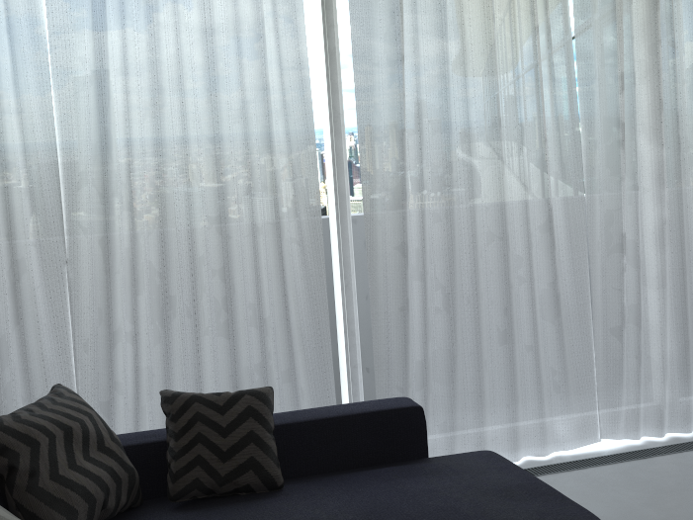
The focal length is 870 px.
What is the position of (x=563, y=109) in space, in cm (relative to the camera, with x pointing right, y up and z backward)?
(103, 72, -417)

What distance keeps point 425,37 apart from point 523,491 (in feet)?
6.79

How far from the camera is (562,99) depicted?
164 inches

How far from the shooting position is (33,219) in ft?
11.6

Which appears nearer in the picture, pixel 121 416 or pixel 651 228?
pixel 121 416

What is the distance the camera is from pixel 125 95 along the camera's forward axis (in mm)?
3617

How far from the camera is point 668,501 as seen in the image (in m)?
3.61

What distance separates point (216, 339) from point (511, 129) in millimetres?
1680

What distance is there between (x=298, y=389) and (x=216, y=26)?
1.63 m

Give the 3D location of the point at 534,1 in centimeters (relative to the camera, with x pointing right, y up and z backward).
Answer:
(87, 120, -402)

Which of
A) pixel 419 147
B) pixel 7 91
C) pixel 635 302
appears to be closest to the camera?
pixel 7 91

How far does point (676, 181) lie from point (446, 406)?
5.27ft

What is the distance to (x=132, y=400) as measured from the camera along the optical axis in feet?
12.2

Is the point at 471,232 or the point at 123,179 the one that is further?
the point at 471,232

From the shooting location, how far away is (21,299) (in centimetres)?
353

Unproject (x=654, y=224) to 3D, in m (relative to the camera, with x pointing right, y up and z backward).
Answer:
(1.51, 0.17, -4.32)

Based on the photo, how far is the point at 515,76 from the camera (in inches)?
160

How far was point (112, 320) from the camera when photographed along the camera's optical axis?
11.9 feet

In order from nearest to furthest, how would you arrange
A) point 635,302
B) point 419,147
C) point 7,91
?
point 7,91, point 419,147, point 635,302

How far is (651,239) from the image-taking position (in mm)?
4337

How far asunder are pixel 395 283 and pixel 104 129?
56.7 inches

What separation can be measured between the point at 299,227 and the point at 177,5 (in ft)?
3.58

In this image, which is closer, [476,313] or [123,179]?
[123,179]
